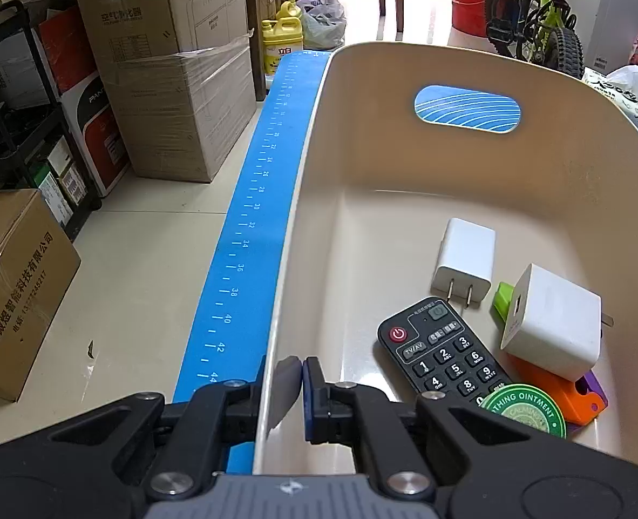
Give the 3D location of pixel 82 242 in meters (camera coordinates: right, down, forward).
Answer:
(-0.598, -0.046, 0.897)

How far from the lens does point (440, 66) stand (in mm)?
243

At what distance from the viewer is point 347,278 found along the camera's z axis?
256mm

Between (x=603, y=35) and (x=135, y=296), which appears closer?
(x=135, y=296)

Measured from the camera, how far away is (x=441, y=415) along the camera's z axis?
0.079m

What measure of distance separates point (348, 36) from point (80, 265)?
1.542 metres

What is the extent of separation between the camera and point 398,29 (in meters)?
1.740

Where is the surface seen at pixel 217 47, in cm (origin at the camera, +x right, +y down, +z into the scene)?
(-23.8, -51.5, 85.7)

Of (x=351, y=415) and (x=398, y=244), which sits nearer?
(x=351, y=415)

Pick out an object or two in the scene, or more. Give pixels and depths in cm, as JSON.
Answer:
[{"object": "slim white charger", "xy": [464, 253], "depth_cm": 24.3}, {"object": "beige bin", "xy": [615, 169], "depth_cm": 21.1}, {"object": "black shelf", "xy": [0, 121], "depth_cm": 56.9}, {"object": "bicycle", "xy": [540, 18], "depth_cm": 76.2}, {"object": "blue mat", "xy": [248, 218], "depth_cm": 30.1}, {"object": "black remote", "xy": [440, 348], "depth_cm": 20.8}]

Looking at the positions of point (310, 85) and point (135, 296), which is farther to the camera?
point (135, 296)

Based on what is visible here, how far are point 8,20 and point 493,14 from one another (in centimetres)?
167.8

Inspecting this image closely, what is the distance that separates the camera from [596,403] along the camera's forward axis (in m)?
0.178

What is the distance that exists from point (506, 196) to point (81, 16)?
90.4 cm

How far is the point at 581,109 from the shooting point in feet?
0.748

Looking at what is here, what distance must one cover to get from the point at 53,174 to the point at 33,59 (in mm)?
282

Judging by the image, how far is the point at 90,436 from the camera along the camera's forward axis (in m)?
0.069

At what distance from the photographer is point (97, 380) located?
67.4 cm
